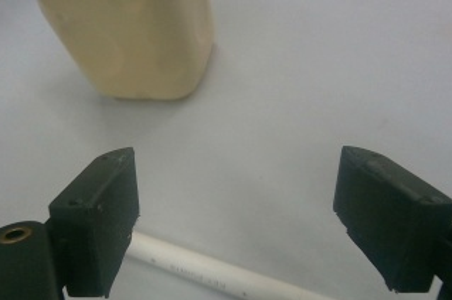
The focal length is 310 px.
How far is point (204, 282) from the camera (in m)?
0.147
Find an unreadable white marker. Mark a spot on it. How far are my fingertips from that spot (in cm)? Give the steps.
Where the fingertips would meet: at (239, 193), depth ≈ 11.2 cm
Unreadable white marker: at (248, 287), depth ≈ 14.1 cm
Ahead = object depth - fingertip depth = 14.1 - 11.2 = 2.9 cm
Right of the fingertips ≈ 0.7 cm
Down from the fingertips ≈ 4.6 cm
Distance = √(ahead² + right² + down²) = √(2.9² + 0.7² + 4.6²) = 5.5 cm
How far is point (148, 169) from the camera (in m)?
0.190
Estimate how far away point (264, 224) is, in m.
0.163
